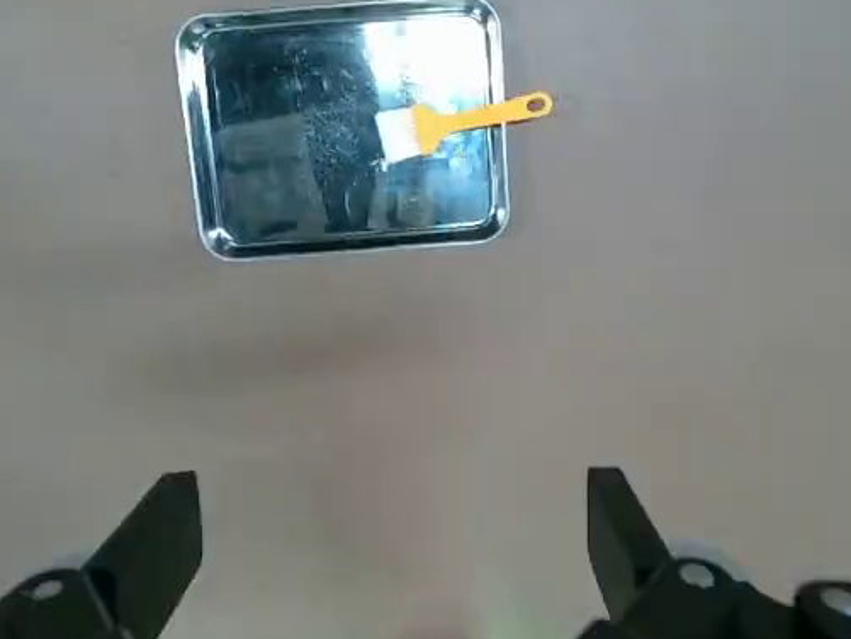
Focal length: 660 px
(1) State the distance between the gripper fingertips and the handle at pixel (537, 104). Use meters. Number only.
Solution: 0.440
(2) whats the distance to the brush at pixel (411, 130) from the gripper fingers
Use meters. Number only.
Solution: 0.434
